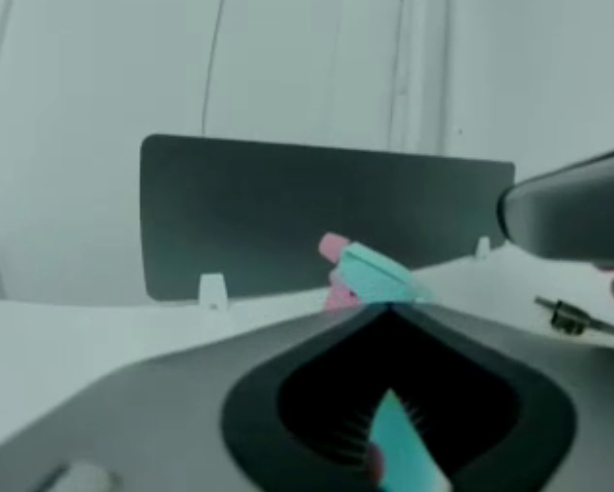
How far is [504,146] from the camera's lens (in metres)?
0.767

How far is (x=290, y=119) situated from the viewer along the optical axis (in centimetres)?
66.5

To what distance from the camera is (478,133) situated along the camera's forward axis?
818mm

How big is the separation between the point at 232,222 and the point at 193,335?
0.162m

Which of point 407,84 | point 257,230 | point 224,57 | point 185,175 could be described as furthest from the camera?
point 407,84

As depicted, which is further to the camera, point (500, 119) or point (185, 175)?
point (500, 119)

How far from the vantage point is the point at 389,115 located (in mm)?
761

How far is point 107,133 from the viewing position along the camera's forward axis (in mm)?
539

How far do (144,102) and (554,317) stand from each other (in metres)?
0.860

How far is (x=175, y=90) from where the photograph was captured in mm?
556

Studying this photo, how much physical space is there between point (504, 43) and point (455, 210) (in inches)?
26.47

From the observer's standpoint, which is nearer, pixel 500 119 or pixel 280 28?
pixel 280 28

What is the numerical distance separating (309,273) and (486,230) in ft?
1.545

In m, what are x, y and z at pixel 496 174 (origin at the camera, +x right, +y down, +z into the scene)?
(0.463, -0.158, 0.606)

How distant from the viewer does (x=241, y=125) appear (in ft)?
2.074

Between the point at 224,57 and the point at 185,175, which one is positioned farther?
the point at 224,57

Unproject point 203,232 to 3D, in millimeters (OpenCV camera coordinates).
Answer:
(-147, -15, 425)

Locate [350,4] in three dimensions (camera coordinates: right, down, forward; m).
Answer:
(0.090, -0.640, 0.605)

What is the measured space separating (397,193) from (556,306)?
34.1 cm

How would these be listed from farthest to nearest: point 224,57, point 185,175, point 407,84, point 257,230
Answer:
1. point 407,84
2. point 224,57
3. point 257,230
4. point 185,175

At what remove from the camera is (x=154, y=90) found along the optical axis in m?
0.542

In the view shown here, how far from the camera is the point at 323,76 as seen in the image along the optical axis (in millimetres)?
656

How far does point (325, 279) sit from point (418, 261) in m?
0.212
